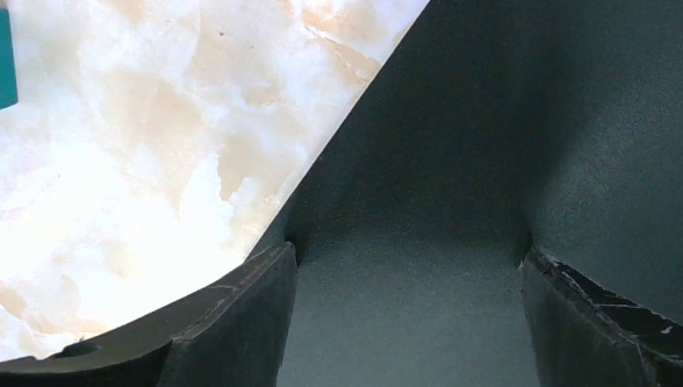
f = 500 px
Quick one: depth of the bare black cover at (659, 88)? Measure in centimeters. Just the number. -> 12.3
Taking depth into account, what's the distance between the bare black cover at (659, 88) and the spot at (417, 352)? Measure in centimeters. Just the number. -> 11.0
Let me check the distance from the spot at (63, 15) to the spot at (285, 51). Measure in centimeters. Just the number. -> 5.7
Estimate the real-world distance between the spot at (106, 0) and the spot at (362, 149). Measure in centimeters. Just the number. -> 7.5
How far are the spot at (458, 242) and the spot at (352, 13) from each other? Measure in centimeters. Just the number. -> 7.2
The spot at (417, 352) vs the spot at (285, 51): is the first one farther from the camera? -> yep
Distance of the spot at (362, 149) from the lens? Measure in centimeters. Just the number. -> 14.0
